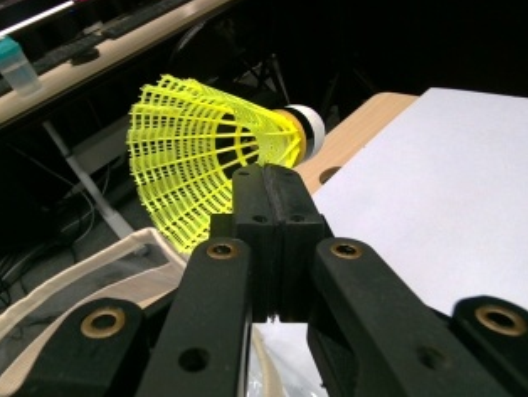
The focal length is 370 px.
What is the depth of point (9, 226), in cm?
157.8
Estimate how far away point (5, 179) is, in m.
1.452
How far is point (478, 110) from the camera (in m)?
0.537
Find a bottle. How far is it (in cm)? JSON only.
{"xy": [12, 64], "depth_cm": 103.8}
